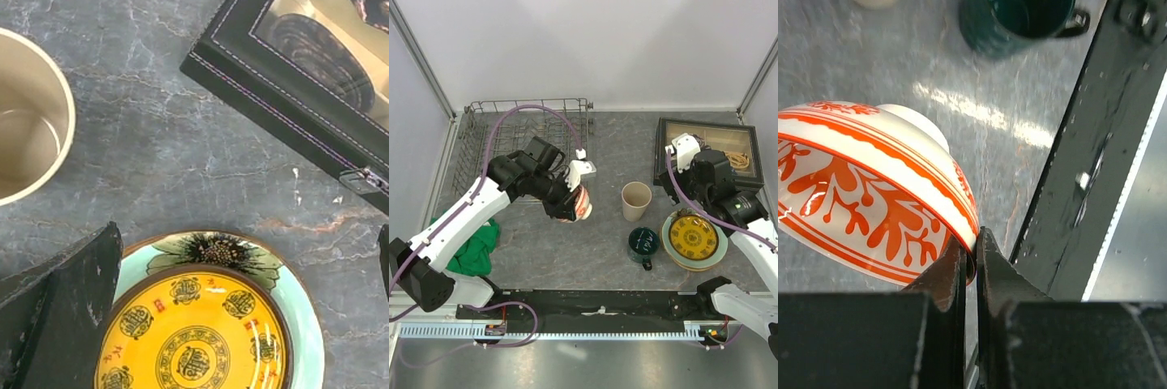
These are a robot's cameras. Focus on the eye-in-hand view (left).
the pale green plate seen at column 307, row 341 left/right of gripper: right
the dark box seen at column 269, row 76 horizontal side vs hand: right
